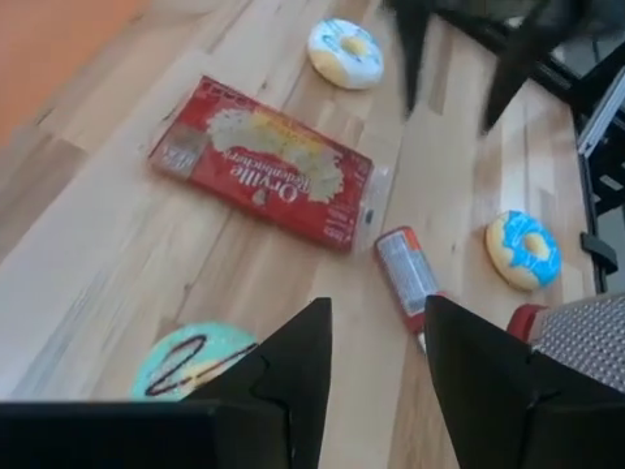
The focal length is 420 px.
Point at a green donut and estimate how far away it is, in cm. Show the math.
Pixel: (193, 365)
Edge pixels: (131, 394), (236, 327)
Size in pixels = √((236 − 131)² + (394 − 327)²) = 125 px
Real size ≈ 6.4 cm
Distance = focal length × real size / size in pixels = 420 × 6.4 / 125 = 21.5 cm
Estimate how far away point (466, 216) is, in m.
0.43
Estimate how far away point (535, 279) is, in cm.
40.3
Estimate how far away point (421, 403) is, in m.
0.31
